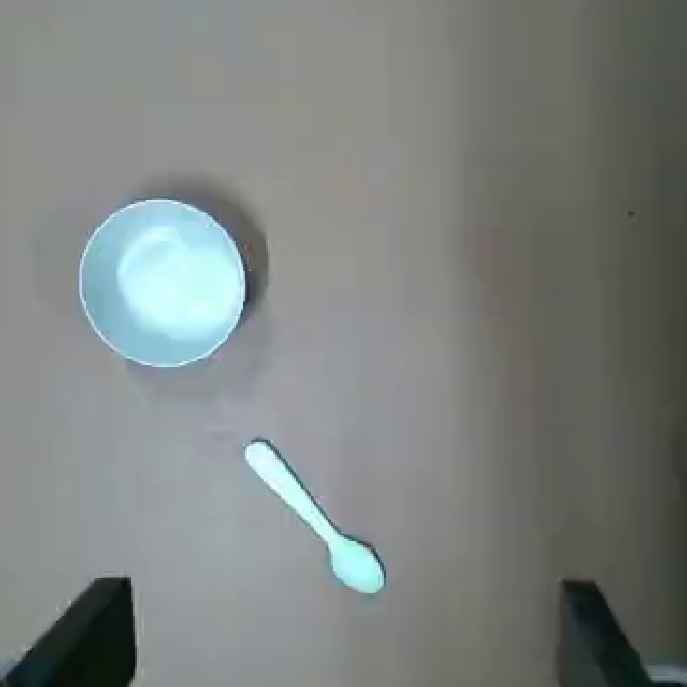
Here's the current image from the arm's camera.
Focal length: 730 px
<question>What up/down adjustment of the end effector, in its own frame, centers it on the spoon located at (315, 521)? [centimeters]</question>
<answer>down by 13.7 centimeters</answer>
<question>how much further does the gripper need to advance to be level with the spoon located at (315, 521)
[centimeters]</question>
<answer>41.7 centimeters</answer>
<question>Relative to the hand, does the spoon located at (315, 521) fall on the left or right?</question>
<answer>left</answer>
